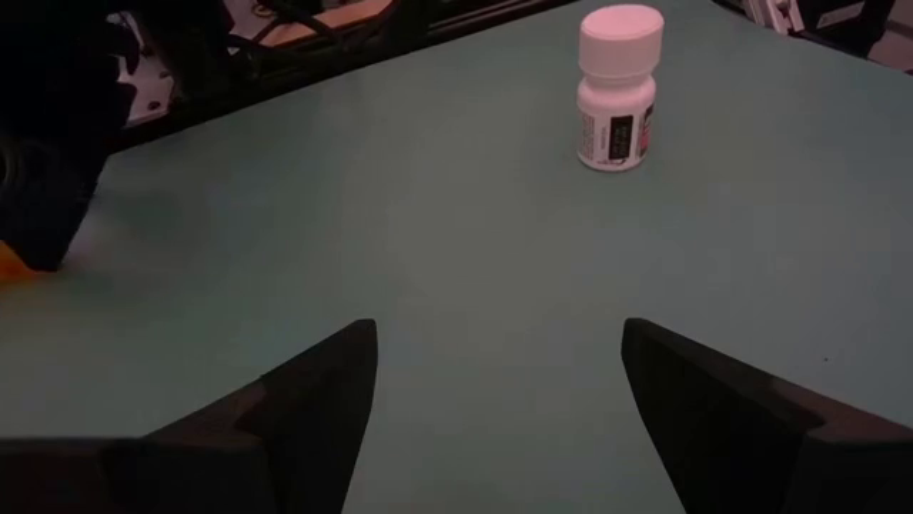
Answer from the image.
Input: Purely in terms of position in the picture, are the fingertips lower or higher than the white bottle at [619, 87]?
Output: Lower
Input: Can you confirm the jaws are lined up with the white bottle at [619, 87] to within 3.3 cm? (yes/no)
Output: No
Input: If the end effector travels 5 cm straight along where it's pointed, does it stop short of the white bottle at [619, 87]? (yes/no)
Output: Yes
